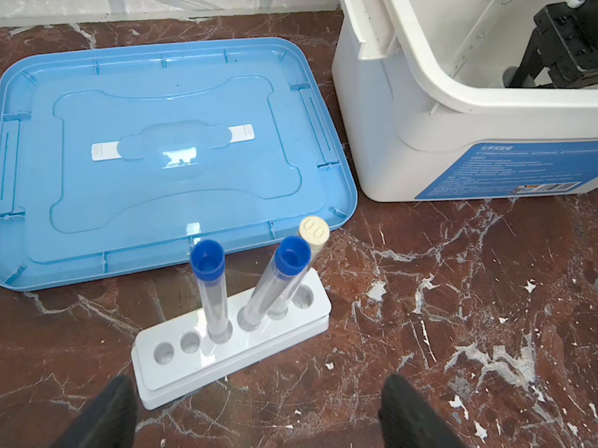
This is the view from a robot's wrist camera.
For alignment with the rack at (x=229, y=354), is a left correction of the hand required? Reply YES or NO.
YES.

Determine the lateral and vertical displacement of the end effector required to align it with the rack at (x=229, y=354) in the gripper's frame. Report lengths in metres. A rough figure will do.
Move the gripper 0.02 m to the left and 0.12 m down.

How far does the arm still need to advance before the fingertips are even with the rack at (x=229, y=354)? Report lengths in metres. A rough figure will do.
0.12 m from the fingertips.

